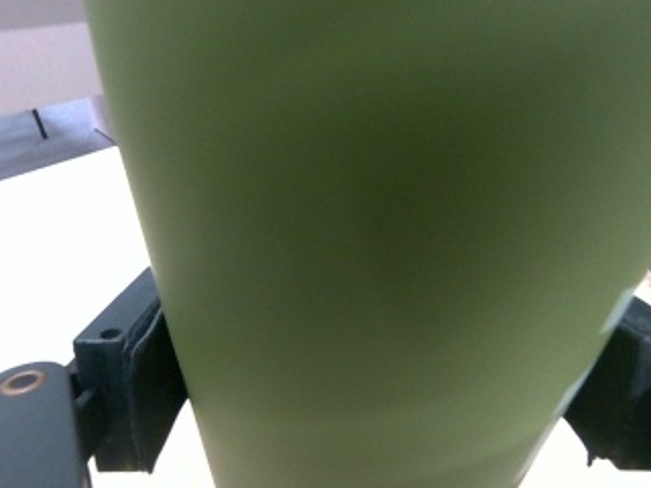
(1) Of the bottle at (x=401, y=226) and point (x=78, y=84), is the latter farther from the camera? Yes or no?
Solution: yes
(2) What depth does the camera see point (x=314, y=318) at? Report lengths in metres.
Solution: about 0.051 metres
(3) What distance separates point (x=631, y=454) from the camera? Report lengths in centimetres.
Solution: about 7.3 centimetres
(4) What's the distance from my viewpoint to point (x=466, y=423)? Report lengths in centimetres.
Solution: about 6.2 centimetres
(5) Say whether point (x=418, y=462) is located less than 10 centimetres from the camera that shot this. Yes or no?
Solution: yes
